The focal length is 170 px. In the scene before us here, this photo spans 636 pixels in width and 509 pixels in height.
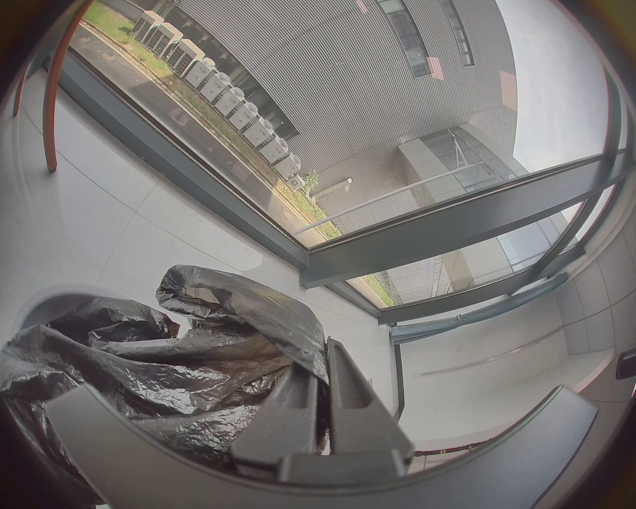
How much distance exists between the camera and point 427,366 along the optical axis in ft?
6.635

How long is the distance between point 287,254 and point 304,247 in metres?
0.118

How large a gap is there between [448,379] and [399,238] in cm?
271.6

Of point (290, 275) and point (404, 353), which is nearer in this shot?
point (290, 275)

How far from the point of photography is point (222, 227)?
497 mm

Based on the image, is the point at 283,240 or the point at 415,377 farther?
the point at 415,377

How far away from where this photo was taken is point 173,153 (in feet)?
1.074

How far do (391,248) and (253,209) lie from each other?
51.7cm

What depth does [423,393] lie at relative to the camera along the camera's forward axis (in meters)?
1.856

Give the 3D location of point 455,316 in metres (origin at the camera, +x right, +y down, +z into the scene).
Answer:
(1.909, 0.859, 1.916)

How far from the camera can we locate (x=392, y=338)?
223.0 centimetres

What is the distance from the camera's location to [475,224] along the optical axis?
469 mm

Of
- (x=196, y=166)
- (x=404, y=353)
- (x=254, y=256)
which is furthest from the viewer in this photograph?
(x=404, y=353)

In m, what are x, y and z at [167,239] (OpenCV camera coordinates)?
(-0.367, -0.037, 0.338)

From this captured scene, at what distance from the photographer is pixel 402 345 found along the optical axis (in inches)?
91.91

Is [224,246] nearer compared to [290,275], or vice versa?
[224,246]

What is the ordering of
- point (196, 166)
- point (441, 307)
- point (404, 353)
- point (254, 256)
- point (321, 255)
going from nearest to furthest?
1. point (196, 166)
2. point (254, 256)
3. point (321, 255)
4. point (441, 307)
5. point (404, 353)

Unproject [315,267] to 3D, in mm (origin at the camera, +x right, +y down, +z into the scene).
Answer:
(-12, 59, 763)

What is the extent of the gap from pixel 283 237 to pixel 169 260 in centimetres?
41.2

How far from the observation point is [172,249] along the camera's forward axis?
1.130 ft

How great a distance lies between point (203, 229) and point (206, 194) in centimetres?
10.0

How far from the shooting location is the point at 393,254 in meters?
0.600

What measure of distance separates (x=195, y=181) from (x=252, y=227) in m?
0.227
